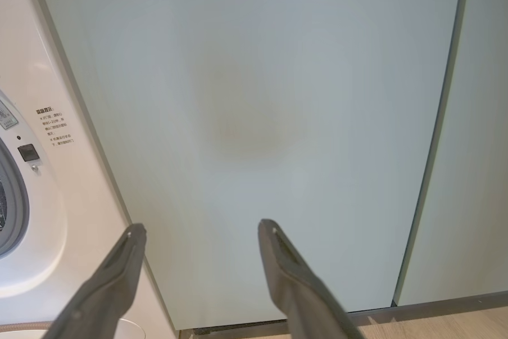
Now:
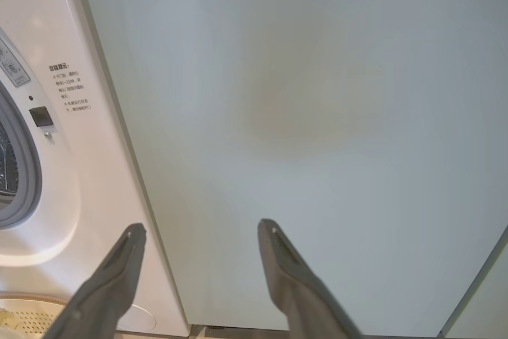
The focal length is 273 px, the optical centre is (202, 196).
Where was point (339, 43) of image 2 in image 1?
[260, 77]
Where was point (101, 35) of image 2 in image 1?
[79, 84]
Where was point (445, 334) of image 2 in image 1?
[397, 302]
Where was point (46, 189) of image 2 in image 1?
[33, 218]
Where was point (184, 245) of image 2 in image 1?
[163, 252]
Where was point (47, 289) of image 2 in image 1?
[33, 317]
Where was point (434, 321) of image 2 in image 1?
[384, 292]
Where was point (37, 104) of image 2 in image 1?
[24, 142]
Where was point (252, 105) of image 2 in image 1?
[204, 127]
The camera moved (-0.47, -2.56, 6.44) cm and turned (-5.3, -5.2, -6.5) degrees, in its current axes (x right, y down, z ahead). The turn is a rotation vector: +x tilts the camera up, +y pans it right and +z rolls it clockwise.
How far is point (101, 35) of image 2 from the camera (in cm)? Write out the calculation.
Match in image 1: (79, 84)
Lens distortion: small
With the camera's turn undone = (79, 84) rotated by (5.3, 5.2, 6.5) degrees = (118, 46)
Disparity in x = 118 − 101 = 17 px
Pixels from centre = 118 − 202 = -84 px
Depth = (focal length × move right − pixels from centre × move ahead) ÷ disparity = (273 × (-0.47) − (-84) × 6.44) ÷ 17 = (-128.31 − (-540.96)) ÷ 17 = 412.65 ÷ 17 = 24.3 cm
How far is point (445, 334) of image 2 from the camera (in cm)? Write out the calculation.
Match in image 1: (397, 302)
Lens distortion: too large to triangulate
Depth by eye ≈ 43.0 cm
